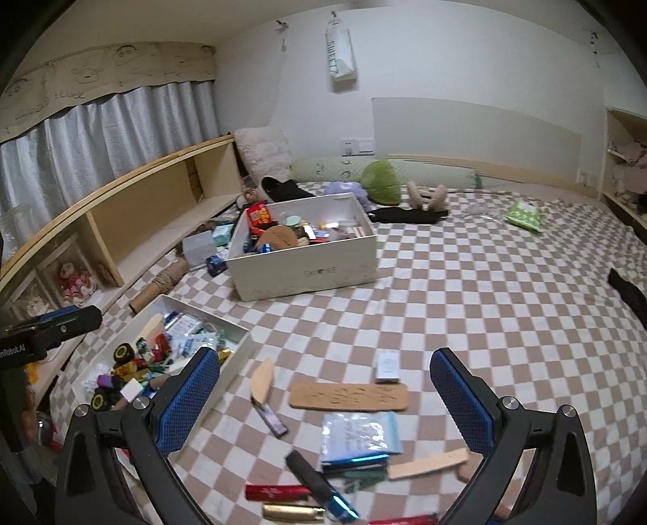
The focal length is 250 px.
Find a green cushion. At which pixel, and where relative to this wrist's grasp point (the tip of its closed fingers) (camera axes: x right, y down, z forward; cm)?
(379, 182), offset (18.6, -36.7, 67.8)

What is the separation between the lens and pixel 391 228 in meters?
0.712

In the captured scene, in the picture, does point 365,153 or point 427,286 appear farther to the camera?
point 365,153

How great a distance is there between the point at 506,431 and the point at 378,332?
1.224ft

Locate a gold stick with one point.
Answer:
[292, 512]

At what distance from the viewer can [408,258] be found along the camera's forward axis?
582 mm

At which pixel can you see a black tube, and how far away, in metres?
(311, 478), 0.218 metres

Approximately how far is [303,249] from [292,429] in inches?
12.40

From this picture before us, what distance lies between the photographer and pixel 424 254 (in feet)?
1.919

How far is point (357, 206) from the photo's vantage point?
62.1 cm

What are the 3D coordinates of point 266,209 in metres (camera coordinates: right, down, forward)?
(-0.158, -0.182, 0.635)

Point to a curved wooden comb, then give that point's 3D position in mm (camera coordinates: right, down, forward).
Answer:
(262, 381), at (-94, 154, 341)

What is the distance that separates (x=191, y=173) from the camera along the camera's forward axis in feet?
3.323

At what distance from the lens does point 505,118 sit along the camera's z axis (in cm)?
76.1

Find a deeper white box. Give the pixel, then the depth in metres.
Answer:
(307, 267), 0.496 metres

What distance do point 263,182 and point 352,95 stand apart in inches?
24.56

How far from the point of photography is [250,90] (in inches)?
40.53

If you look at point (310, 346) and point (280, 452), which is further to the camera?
point (310, 346)

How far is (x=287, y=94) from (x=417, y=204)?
2.930 ft

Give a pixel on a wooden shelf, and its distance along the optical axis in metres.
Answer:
(142,209), 0.783 metres

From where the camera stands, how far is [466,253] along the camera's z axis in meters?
0.562

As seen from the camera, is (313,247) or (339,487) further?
(313,247)

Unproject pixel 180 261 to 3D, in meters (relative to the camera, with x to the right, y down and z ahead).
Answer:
(-0.391, -0.046, 0.593)
